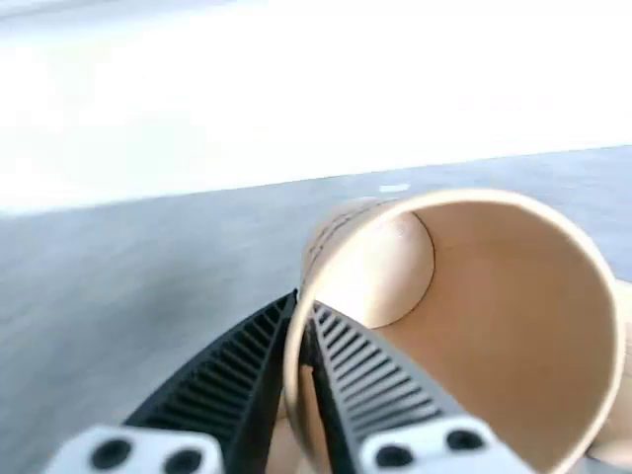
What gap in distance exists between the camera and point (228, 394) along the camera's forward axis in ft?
0.311

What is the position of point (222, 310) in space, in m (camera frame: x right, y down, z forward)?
(-0.088, 0.069, 0.419)

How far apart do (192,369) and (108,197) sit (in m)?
0.462

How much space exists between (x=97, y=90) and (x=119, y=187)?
0.132 metres

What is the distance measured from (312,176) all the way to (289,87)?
10.5cm

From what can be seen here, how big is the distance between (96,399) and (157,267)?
0.130 meters

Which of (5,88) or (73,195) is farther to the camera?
(73,195)

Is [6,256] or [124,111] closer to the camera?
[124,111]

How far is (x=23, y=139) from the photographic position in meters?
0.443

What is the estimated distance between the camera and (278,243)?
449mm

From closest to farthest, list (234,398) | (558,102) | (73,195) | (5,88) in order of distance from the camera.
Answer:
(234,398) < (5,88) < (558,102) < (73,195)

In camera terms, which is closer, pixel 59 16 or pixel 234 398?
pixel 234 398

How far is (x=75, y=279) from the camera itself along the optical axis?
453 mm

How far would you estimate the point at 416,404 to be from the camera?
0.088 m

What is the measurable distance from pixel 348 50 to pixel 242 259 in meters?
0.217

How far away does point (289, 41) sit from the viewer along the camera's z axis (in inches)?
14.69

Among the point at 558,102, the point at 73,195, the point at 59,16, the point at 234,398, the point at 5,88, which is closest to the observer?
the point at 234,398

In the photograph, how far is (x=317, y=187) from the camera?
0.477 metres

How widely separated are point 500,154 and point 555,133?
0.064 m

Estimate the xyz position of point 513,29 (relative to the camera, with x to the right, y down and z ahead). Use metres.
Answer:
(0.166, -0.175, 0.378)

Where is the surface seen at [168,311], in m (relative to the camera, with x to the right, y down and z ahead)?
(-0.141, 0.071, 0.425)

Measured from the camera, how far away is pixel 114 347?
0.413m

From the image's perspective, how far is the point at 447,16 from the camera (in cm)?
36.3
